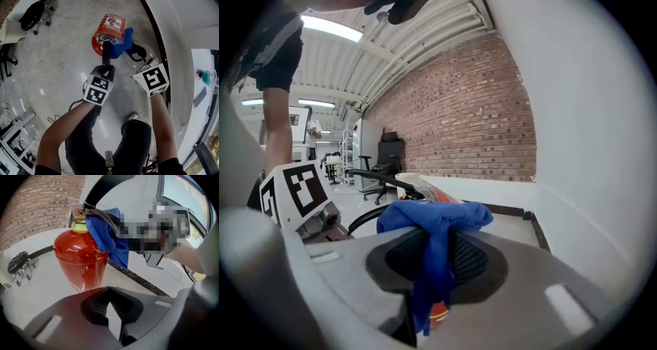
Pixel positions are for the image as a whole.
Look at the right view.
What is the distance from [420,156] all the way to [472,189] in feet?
3.174

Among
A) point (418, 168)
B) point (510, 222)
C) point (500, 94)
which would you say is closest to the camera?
point (510, 222)

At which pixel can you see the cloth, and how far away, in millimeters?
(432, 225), 89 millimeters

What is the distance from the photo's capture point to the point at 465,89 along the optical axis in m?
1.090

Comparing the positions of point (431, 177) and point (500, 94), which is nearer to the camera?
point (500, 94)

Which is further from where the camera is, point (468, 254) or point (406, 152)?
point (406, 152)

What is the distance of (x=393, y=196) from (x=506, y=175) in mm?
1633

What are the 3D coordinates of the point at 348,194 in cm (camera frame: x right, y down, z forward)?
(-187.6, 39.0, 168.7)

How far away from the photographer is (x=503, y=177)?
986mm

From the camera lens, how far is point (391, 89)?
1997 mm

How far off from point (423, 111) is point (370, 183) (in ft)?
5.600

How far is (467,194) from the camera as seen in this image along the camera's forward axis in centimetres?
119.1

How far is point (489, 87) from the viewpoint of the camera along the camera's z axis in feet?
3.025

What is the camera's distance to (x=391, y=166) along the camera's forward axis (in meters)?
1.486

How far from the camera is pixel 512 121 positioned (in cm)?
86.8

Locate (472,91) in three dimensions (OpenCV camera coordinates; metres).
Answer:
(0.404, -1.044, 1.041)

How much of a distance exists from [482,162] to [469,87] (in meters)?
0.983

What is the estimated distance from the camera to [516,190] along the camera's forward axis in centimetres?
89.1
